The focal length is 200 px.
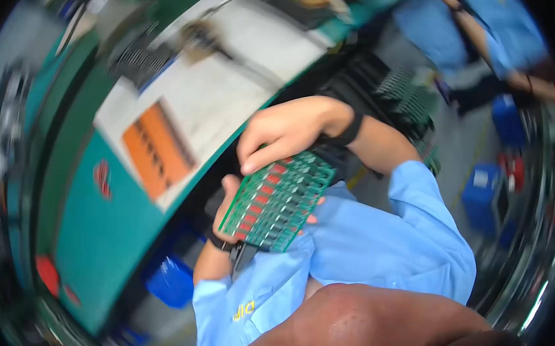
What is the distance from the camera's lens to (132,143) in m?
0.336

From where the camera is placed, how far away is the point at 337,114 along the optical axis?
0.788 feet

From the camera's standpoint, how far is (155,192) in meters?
0.346

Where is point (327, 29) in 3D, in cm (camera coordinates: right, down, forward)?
(11.1, -31.5, 34.5)

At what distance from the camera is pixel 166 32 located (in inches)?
12.59

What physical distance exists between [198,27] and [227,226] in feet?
1.188

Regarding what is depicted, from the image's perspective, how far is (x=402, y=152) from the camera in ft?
0.967

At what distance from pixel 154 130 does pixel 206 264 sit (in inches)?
11.41

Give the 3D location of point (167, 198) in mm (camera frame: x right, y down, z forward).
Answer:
(-218, 48, 352)

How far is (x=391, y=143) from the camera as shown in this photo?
0.936 feet

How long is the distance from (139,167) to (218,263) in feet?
0.832

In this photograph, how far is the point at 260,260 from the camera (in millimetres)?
340

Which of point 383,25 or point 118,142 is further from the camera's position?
point 383,25

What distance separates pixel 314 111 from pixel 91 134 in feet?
1.628

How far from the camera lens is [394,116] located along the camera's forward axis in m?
0.611

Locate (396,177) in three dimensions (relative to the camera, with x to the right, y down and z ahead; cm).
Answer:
(20.3, 0.6, 29.8)

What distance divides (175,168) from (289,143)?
0.773 ft

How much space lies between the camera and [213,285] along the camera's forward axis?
1.096 ft

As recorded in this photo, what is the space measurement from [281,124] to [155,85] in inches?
12.14
